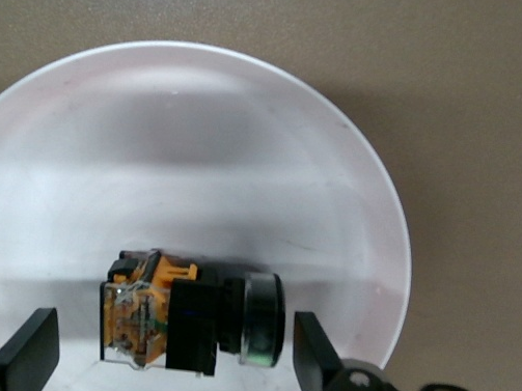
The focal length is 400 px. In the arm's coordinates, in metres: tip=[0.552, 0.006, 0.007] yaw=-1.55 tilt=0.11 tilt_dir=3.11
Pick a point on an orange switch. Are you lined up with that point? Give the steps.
Orange switch: pixel (179, 316)
Going straight down, the gripper lands at: (179, 321)
Offset right in the picture ≈ 0.001 m
Offset up in the picture ≈ 0.013 m
Picture right, in the arm's axes = (cos(yaw), sin(yaw)) = (cos(-1.55), sin(-1.55)) = (0.021, -1.000)
Picture up, in the arm's axes = (-sin(yaw), cos(yaw)) = (1.000, 0.021)
Move = offset right × picture right + offset up × picture up = 0.001 × (0.021, -1.000) + 0.013 × (1.000, 0.021) = (0.013, -0.001) m
Target = tip + move = (0.552, 0.006) + (0.013, -0.001) = (0.565, 0.005) m
Length of the move = √(0.013² + (-0.001)²) = 0.013 m
Lined up (within 0.02 m)? 0.013 < 0.02, so yes
